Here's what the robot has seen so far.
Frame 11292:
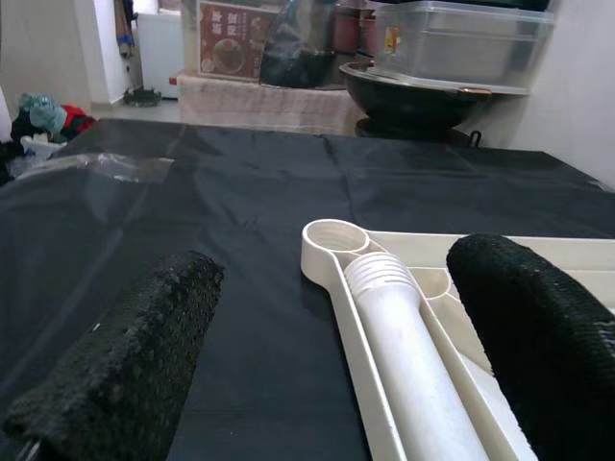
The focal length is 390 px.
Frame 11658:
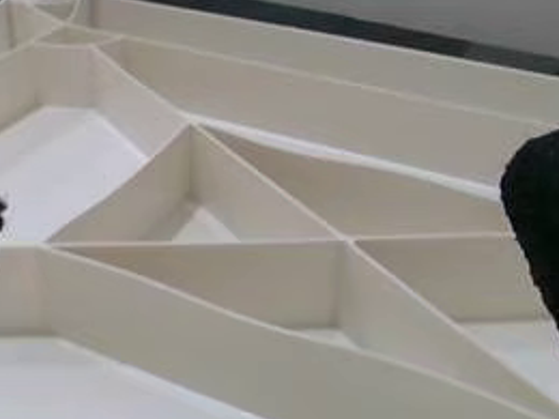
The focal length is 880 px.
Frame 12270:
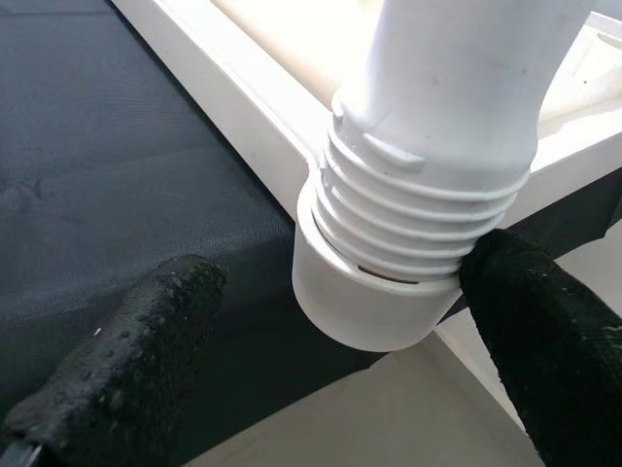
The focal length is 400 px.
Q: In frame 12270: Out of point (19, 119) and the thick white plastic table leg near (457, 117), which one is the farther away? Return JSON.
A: {"value": "point (19, 119)"}
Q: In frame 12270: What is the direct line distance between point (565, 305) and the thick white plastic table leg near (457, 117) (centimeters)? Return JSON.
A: {"value_cm": 3.6}
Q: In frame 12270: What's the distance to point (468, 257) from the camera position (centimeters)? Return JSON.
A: {"value_cm": 8.9}
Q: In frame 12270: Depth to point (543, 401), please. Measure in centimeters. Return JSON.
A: {"value_cm": 6.8}
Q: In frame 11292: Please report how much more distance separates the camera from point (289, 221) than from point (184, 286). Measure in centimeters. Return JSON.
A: {"value_cm": 30.9}
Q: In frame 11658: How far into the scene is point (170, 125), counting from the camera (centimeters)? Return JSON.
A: {"value_cm": 36.9}
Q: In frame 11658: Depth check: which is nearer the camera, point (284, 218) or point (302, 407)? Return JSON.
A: {"value": "point (302, 407)"}
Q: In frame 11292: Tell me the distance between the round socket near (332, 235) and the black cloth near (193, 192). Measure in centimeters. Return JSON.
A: {"value_cm": 18.3}
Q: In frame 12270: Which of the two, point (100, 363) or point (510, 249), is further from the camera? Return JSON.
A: {"value": "point (510, 249)"}
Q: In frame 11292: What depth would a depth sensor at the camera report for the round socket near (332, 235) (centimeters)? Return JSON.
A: {"value_cm": 32.4}
